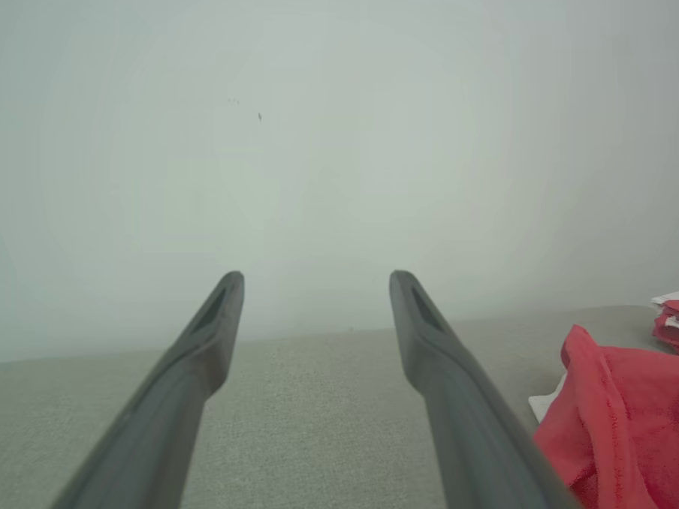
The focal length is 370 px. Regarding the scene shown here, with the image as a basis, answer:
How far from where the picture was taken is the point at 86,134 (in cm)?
40.3

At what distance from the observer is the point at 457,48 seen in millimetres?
504

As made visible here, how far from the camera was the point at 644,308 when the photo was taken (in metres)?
0.587

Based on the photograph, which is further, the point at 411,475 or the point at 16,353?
the point at 16,353

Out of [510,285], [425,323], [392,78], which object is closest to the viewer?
[425,323]

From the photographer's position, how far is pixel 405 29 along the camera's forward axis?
47.5cm

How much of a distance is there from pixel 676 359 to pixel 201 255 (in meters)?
0.482

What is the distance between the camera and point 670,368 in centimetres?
23.8

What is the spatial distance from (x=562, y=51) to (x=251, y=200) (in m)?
0.510

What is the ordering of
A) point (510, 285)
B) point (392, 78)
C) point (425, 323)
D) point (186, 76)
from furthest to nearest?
point (510, 285) → point (392, 78) → point (186, 76) → point (425, 323)

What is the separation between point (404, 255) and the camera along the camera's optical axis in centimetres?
58.7

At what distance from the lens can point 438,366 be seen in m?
0.079

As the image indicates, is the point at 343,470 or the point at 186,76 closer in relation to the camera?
the point at 343,470

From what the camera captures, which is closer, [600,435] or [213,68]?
[600,435]

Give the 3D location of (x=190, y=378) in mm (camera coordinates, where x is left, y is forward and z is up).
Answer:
(30, 72, -25)

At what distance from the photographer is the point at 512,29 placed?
1.699 ft

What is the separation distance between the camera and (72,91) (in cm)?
38.5

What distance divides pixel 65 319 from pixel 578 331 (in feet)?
1.930

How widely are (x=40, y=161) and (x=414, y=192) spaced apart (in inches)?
19.35

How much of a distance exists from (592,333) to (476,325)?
14.6 cm

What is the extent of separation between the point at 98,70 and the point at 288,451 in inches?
17.47

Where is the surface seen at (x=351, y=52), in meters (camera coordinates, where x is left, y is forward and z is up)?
(-0.015, 0.464, 0.259)

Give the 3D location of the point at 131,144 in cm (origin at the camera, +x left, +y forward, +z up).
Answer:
(25.3, 42.1, 13.4)
